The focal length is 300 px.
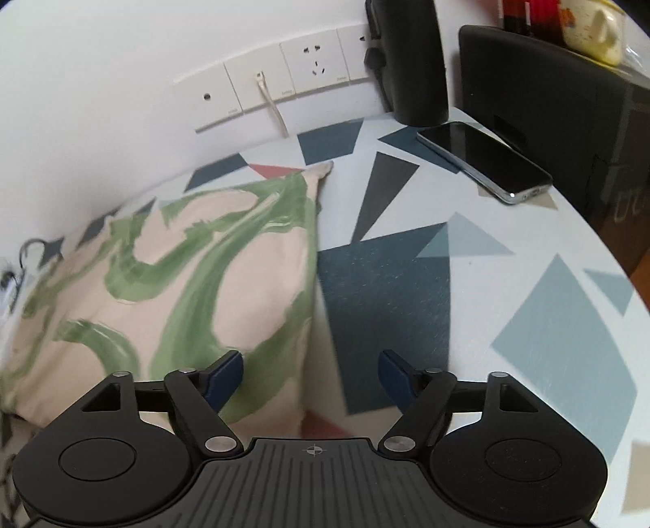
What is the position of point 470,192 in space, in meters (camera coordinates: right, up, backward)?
(0.156, 0.085, -0.261)

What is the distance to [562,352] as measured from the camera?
0.480 ft

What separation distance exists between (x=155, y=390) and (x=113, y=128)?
0.511 m

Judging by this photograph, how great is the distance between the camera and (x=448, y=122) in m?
0.365

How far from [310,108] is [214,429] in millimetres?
473

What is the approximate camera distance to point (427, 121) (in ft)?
1.182

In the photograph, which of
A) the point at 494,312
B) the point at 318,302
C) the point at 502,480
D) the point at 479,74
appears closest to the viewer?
the point at 502,480

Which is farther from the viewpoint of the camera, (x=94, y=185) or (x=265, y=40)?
(x=94, y=185)

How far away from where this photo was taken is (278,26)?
0.321m

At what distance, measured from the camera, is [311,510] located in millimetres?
39

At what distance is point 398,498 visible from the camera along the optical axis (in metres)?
0.041

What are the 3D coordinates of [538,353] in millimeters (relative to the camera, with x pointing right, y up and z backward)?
(148, -48, -153)

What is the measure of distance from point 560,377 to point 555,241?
0.126 m

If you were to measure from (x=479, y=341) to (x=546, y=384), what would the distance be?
56 millimetres

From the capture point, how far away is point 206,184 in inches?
16.29

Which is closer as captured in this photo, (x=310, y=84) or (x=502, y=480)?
(x=502, y=480)

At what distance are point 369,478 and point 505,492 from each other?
0.026 meters

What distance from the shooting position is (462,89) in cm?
39.4

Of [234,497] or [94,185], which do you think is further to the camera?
[94,185]

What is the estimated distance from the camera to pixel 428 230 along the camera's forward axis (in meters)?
0.244

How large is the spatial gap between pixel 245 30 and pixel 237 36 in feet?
0.048

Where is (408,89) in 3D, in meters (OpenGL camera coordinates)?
(0.132, 0.257, -0.339)

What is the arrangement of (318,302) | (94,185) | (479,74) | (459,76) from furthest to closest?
(94,185) > (459,76) > (479,74) > (318,302)
